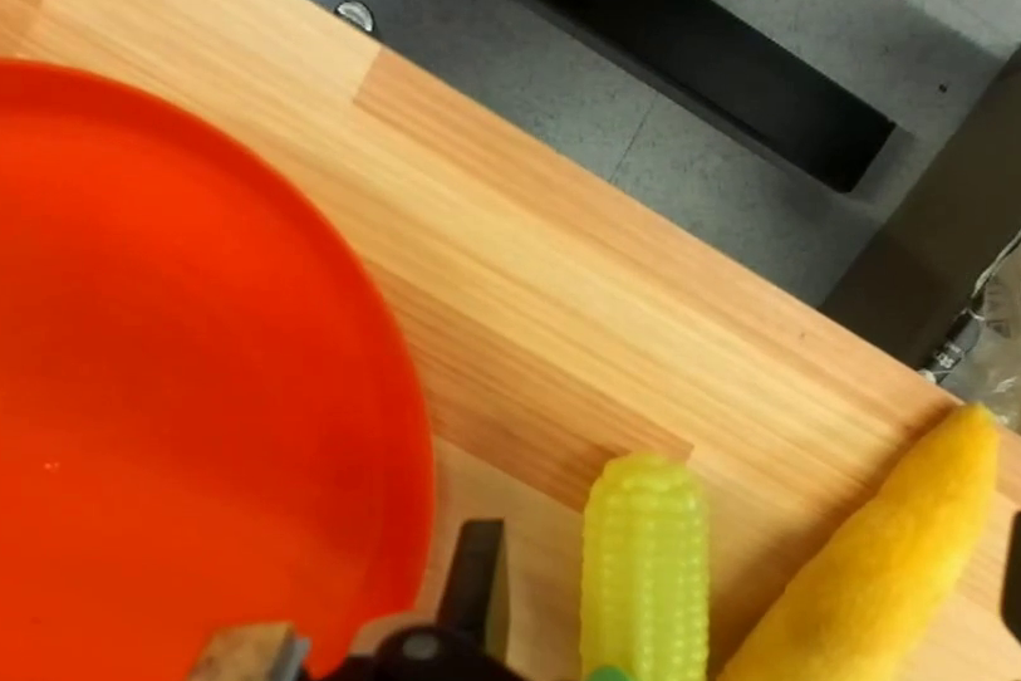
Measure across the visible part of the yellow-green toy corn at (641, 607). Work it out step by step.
Actual span ≈ 3.2 cm
Opposite edges: (580, 606), (708, 609)
Apparent span = sqrt((708 - 580)^2 + (609 - 606)^2) = 128 px
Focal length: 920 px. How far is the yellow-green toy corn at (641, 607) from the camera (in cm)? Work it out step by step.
Depth = focal length * actual span / apparent span = 920 * 3.2 / 128 = 23.0 cm
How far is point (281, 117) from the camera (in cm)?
22.6
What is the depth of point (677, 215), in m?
0.839
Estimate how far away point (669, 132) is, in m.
0.826
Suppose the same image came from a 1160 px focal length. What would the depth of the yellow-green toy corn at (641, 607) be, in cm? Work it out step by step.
Depth = focal length * actual span / apparent span = 1160 * 3.2 / 128 = 29.0 cm
